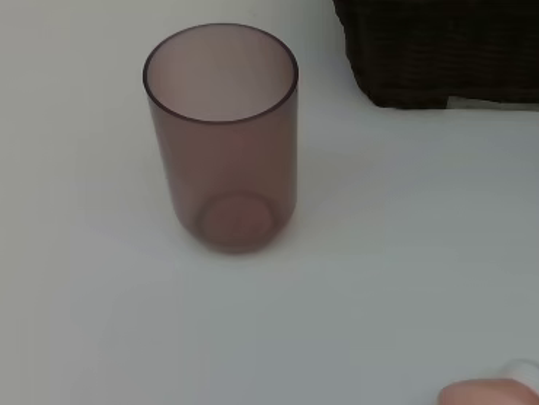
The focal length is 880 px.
How far away from the viewer does the white table at (29, 382) sit, in inches? Leave out the unit.
=> 16.3
What's the span of the translucent mauve cup at (223, 136) along its longest direction, in inches? Leave out the unit.
=> 4.4
How far should the jaws open to grab the translucent mauve cup at (223, 136), in inches? Leave out the unit.
=> 2.5
Give me the direct distance from the translucent mauve cup at (223, 136) to the white table at (29, 382). I need it in inches. Leave out the unit.
=> 5.8
